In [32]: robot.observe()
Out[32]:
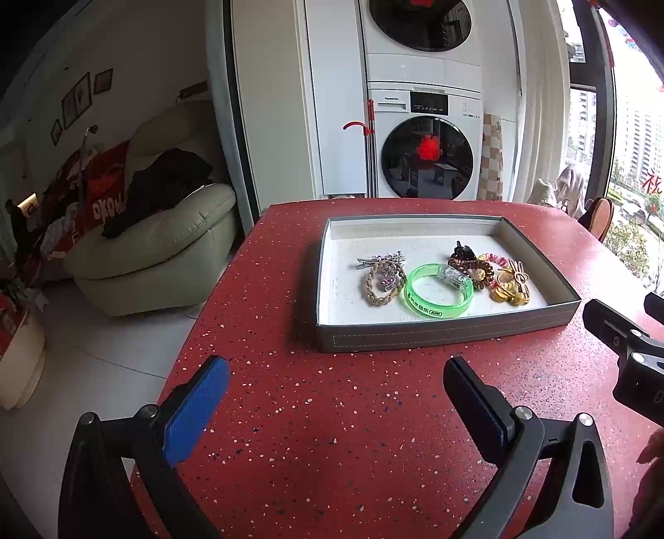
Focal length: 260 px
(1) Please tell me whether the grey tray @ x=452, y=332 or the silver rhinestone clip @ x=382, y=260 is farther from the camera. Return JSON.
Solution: {"value": "silver rhinestone clip"}
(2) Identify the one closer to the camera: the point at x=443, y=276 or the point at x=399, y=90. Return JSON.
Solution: {"value": "point at x=443, y=276"}
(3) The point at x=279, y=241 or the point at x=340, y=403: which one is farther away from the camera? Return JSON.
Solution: {"value": "point at x=279, y=241"}
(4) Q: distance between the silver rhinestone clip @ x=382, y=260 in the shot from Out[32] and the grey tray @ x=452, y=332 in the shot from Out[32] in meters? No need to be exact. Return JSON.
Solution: {"value_m": 0.13}
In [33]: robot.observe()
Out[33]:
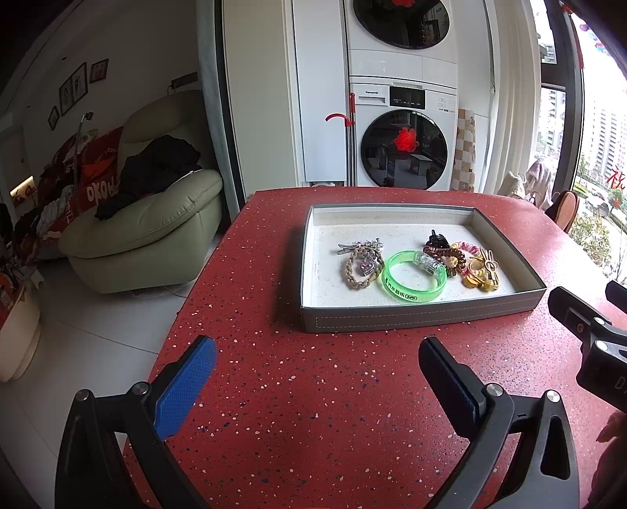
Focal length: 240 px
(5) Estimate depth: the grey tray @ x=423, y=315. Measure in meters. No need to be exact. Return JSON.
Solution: {"value_m": 0.21}
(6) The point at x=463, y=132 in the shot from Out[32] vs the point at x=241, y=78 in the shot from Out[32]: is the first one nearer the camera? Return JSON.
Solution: {"value": false}
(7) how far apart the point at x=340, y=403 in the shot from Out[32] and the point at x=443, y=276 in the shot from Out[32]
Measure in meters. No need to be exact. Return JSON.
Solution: {"value_m": 0.19}
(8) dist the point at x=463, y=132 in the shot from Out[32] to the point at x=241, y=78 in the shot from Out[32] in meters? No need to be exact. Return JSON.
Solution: {"value_m": 1.06}
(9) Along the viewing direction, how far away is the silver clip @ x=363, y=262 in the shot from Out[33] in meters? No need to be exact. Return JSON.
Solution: {"value_m": 0.29}
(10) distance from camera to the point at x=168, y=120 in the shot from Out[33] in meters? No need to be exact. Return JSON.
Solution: {"value_m": 1.04}
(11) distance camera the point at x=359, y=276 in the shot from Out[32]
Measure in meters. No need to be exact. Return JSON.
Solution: {"value_m": 0.30}
